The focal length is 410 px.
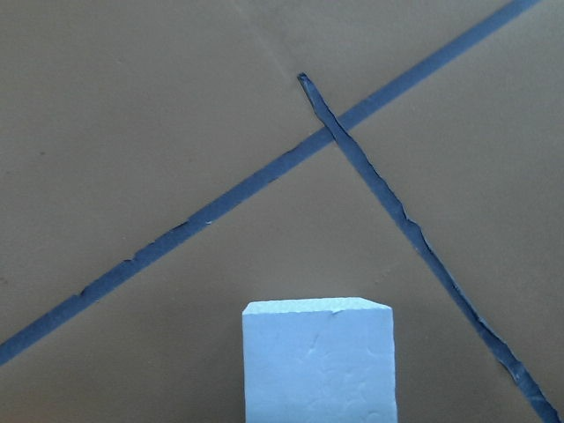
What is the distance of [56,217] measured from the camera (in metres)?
0.222

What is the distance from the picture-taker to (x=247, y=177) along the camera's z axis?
0.743ft

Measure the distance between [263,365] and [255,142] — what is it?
4.82 inches

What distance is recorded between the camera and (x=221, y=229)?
0.222 metres

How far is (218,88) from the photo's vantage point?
0.233 m

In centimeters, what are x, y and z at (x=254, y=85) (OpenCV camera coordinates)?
(-1.6, -7.3, 23.4)

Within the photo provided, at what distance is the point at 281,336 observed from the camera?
0.516ft

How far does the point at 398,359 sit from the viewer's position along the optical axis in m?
0.215

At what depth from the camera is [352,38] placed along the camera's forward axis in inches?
9.39

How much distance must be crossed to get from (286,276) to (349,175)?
6.5 cm

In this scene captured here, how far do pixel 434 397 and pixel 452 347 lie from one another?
28 mm

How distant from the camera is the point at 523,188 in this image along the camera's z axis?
0.228m

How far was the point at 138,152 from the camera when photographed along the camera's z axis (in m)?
0.228

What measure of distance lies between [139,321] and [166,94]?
0.125 metres

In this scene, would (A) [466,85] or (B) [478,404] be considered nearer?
(B) [478,404]

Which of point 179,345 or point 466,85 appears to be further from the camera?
point 466,85

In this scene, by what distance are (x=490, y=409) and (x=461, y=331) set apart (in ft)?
0.137

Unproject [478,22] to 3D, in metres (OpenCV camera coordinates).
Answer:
(0.116, -0.113, 0.241)

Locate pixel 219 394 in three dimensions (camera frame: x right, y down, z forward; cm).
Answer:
(-3.2, 9.3, 21.1)
